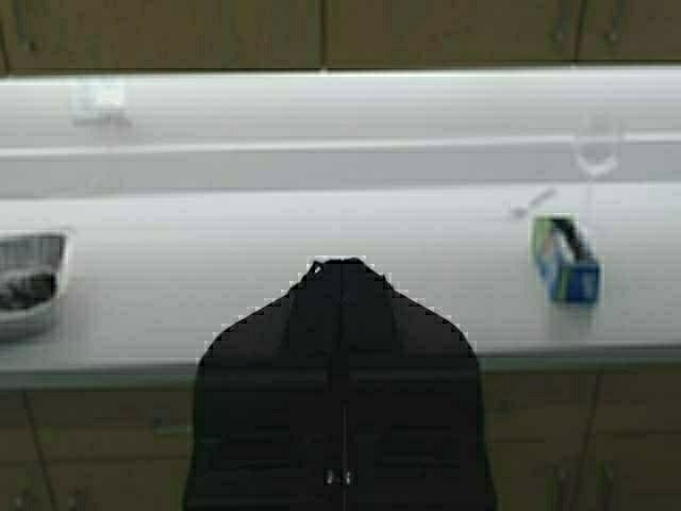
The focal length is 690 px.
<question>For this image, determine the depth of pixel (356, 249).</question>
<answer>1094 mm.</answer>
